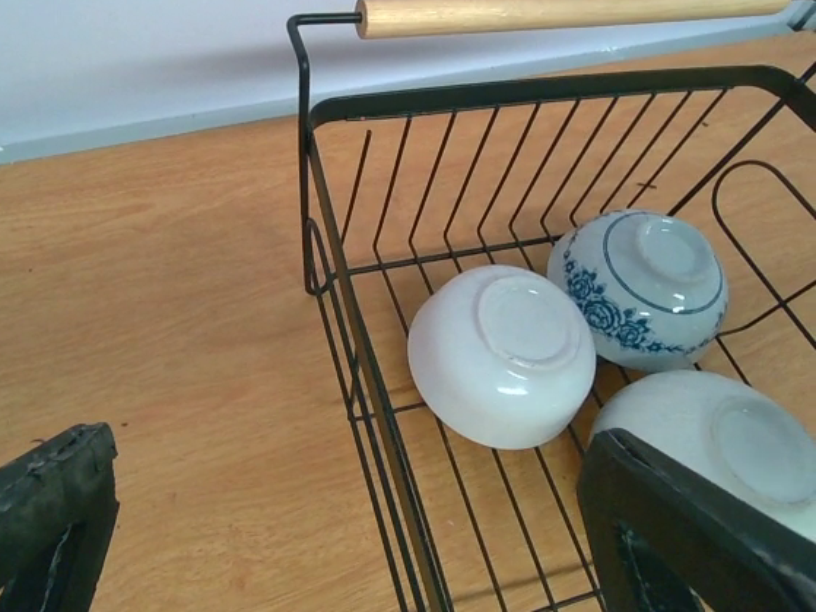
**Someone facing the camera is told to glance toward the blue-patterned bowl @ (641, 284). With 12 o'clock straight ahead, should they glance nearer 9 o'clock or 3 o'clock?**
9 o'clock

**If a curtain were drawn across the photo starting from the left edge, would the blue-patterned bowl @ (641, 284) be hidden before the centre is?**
no

